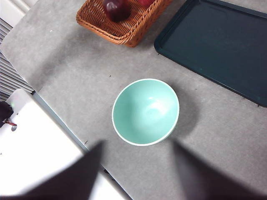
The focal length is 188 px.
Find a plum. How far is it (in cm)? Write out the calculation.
Position in the image: (117, 9)
Edge pixels: (104, 11), (130, 11)
Apparent size = 130 − 104 = 26 px
Actual size ≈ 6.3 cm
Depth = focal length × actual size ÷ apparent size = 188 × 6.3 ÷ 26 = 45.6 cm
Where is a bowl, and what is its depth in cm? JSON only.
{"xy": [145, 111], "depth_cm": 36.4}
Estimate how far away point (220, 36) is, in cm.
37.2
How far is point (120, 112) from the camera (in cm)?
33.5
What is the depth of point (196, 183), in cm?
7.7
